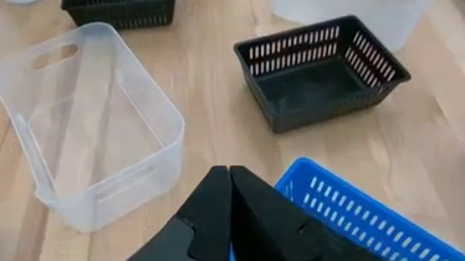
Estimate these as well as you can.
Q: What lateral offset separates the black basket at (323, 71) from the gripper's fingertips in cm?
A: My estimate is 15.3cm right.
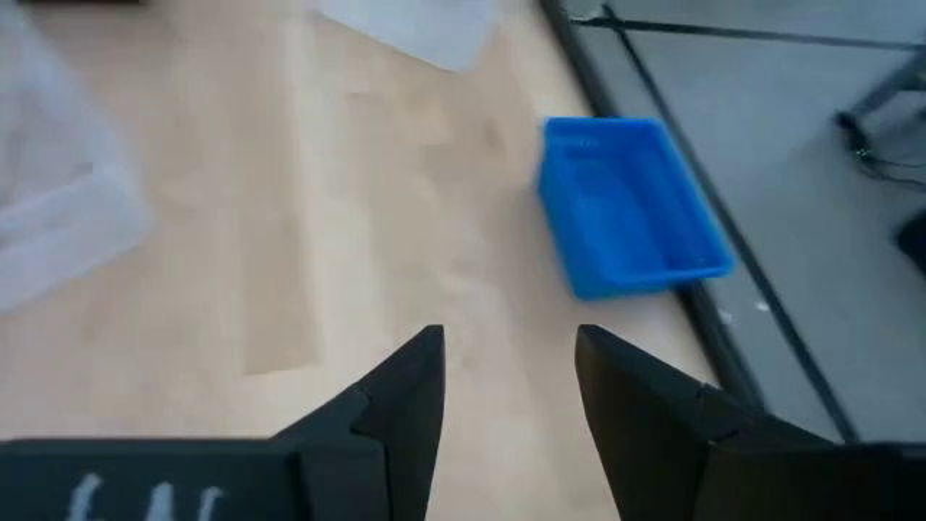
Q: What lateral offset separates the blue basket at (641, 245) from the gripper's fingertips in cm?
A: My estimate is 14.4cm right.
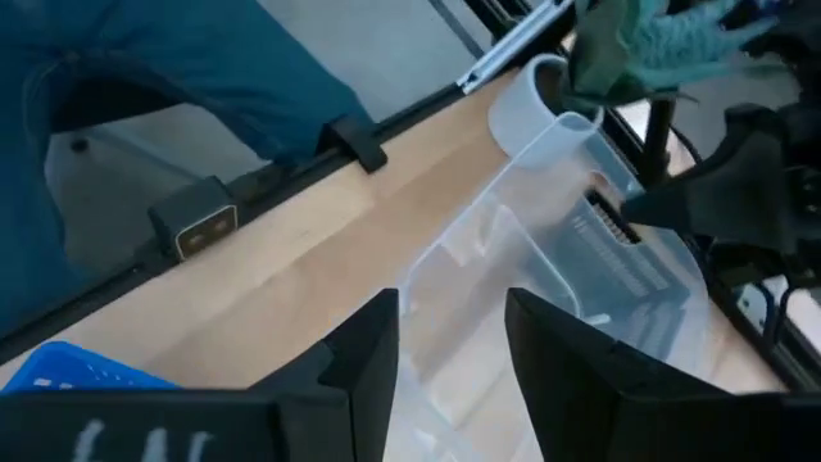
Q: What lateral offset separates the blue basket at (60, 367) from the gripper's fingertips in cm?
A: My estimate is 19.1cm left.
